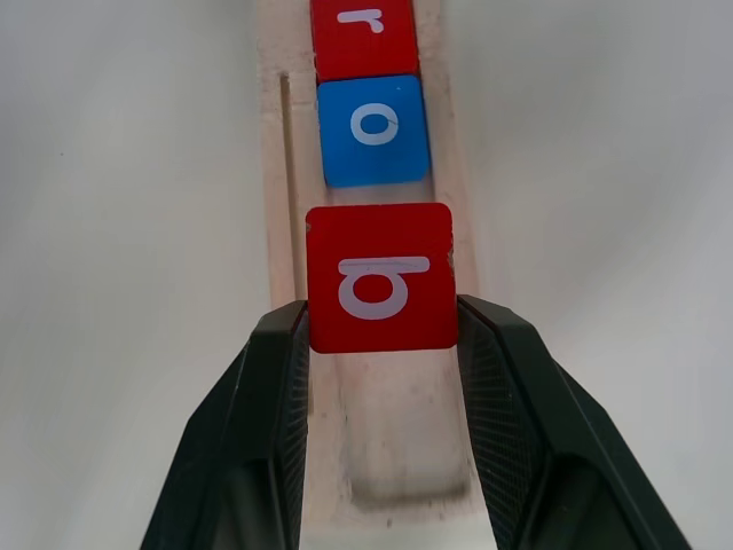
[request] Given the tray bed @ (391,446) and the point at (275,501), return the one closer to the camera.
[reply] the point at (275,501)
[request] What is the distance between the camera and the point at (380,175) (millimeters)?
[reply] approximately 131 millimeters
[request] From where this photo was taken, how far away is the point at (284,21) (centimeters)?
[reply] approximately 14.2 centimeters
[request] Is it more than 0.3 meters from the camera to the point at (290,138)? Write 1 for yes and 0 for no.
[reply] 0
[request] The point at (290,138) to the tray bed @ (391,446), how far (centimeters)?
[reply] approximately 9.5 centimeters
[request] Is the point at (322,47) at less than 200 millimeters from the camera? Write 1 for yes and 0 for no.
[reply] 1
